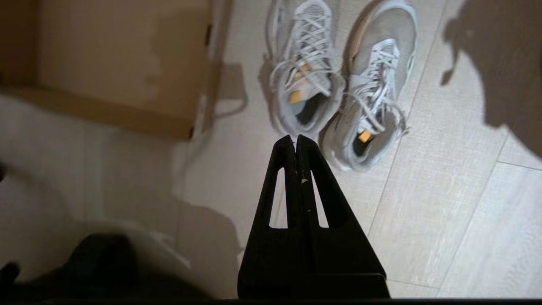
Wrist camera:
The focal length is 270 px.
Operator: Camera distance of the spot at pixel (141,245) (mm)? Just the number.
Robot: 596
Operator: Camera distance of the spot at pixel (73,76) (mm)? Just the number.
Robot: 477
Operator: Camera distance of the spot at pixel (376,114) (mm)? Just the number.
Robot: 411
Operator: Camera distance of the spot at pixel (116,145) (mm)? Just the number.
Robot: 530
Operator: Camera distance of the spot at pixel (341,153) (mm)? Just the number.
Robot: 430
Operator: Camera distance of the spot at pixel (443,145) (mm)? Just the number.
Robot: 513
